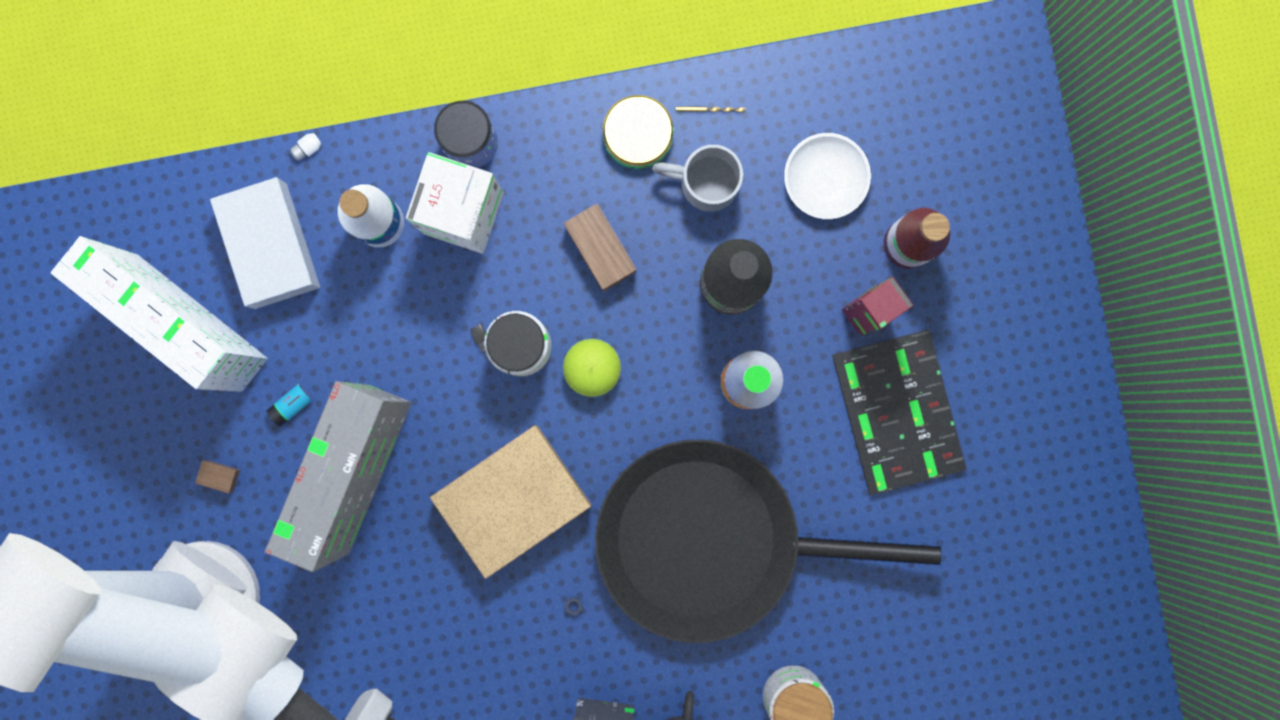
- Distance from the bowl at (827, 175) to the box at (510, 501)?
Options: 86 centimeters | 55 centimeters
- 55 centimeters
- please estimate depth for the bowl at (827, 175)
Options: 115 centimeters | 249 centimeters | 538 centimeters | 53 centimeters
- 249 centimeters
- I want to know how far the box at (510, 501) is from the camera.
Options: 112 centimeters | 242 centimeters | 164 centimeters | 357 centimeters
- 242 centimeters
